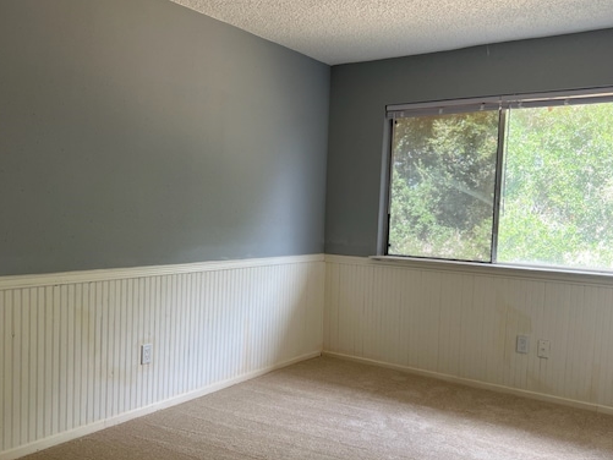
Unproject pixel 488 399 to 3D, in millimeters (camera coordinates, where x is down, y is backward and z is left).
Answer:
(1142, -3729, -1229)

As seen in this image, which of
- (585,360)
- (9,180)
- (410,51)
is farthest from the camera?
(410,51)

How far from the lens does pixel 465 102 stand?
4.09 metres

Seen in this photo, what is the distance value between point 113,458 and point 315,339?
2.26m

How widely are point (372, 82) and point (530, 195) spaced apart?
153cm

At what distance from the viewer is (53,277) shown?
278 cm

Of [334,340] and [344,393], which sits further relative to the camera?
[334,340]

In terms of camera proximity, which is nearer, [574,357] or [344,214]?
[574,357]

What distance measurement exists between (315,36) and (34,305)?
8.16ft

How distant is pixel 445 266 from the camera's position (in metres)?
4.12

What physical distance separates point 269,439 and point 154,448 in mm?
582

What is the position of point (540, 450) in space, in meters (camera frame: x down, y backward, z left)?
(1.17, -2.90, -1.23)

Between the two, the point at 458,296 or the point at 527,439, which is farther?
the point at 458,296

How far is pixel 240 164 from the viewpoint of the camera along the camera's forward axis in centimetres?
390

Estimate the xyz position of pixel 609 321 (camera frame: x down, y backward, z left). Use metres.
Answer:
(0.57, -3.49, -1.91)

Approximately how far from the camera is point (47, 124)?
2761 millimetres

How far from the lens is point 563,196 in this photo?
3.71m

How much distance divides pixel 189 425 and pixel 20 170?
62.5 inches

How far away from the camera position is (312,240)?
4.64 meters

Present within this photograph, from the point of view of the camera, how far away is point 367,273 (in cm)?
453

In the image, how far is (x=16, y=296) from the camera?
2633 millimetres

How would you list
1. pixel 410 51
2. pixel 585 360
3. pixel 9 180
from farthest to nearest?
pixel 410 51 → pixel 585 360 → pixel 9 180

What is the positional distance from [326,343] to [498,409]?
163 centimetres
